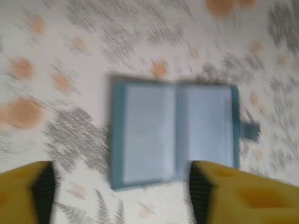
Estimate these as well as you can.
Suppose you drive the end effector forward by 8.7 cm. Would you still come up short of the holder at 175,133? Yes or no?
yes
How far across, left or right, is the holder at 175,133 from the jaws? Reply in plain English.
Compared with the fingertips, the holder at 175,133 sits off to the side by 58 mm to the right.
